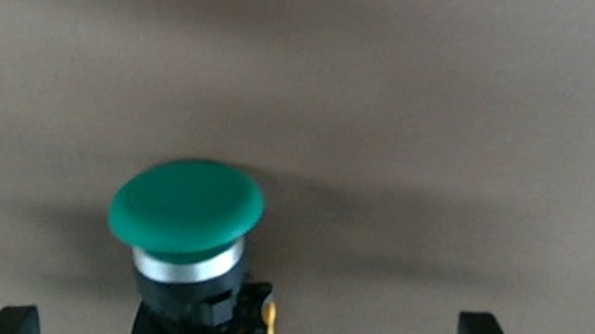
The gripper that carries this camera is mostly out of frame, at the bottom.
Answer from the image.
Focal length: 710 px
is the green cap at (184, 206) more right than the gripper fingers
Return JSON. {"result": false}
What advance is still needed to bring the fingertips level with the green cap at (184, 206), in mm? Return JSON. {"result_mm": 19}
